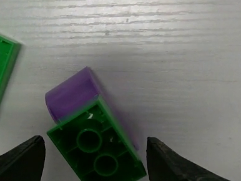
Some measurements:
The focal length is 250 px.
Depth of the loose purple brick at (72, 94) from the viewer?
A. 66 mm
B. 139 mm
B
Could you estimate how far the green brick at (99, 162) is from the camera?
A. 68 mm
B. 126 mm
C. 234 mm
B
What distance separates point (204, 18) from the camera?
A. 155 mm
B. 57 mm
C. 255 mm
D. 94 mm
A
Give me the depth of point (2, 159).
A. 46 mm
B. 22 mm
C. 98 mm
C
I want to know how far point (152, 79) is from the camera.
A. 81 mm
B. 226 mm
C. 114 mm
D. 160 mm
D
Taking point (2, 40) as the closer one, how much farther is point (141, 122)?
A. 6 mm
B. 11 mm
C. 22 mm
C
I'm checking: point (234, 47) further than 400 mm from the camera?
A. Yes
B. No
B
